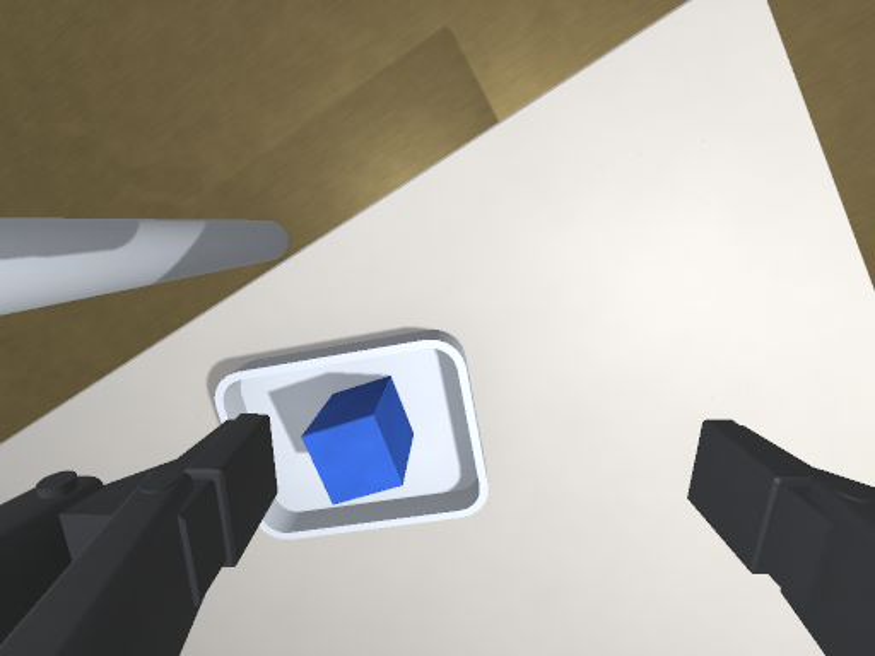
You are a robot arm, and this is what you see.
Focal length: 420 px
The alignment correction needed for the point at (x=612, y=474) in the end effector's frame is 15.1 cm right and 18.6 cm down.
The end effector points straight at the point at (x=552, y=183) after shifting 7.9 cm right and 7.0 cm up.
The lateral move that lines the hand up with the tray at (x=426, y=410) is 2.1 cm left.
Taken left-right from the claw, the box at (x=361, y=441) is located 6.6 cm left.
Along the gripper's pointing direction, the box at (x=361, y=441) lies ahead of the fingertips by 18.8 cm.
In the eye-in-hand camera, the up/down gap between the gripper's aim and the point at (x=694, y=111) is 12.1 cm up.
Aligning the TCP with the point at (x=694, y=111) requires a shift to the right.
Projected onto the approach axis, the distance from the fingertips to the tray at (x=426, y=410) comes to 26.5 cm.
